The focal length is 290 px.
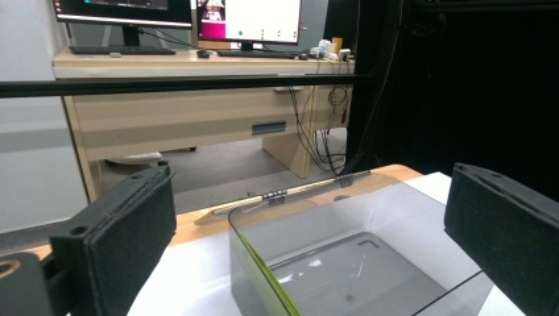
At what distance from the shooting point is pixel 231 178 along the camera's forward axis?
1.837m

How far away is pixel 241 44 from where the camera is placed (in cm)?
173.8

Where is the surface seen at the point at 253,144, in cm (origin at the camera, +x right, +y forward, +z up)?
(-21.2, 240.5, 11.0)

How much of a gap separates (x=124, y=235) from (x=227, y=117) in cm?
144.5

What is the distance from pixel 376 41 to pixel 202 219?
1283 mm

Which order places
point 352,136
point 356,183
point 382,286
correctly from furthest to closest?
1. point 352,136
2. point 356,183
3. point 382,286

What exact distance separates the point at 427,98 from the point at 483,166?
0.419m

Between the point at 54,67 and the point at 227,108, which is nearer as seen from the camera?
the point at 54,67

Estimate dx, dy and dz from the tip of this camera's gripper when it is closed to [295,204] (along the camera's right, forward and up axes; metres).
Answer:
(0.009, 0.221, -0.049)

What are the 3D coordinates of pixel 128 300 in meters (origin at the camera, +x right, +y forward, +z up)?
(-0.036, 0.067, -0.034)

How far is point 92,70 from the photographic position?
1086 millimetres

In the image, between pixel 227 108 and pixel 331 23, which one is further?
pixel 331 23

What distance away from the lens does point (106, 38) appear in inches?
68.53

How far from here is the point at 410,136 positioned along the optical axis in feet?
5.142

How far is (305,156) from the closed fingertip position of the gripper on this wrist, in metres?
1.726

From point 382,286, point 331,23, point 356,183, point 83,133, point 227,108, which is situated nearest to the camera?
point 382,286

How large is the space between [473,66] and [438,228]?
3.966ft

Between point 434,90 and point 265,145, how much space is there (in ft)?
4.170

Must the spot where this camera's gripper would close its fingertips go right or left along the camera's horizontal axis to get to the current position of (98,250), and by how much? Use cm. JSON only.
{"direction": "left", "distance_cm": 4.7}

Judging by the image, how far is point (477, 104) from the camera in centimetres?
123.6

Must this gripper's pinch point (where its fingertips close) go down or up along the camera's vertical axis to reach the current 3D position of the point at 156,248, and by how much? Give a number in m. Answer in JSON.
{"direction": "down", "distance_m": 0.019}

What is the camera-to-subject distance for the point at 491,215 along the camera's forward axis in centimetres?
7.7

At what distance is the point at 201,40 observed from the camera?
1.641 metres

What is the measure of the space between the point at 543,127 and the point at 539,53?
0.876 feet

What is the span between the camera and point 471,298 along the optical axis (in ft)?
0.819

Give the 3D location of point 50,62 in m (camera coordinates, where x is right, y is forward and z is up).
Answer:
(-0.829, 1.027, 0.344)

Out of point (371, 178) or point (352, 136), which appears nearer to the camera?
point (371, 178)
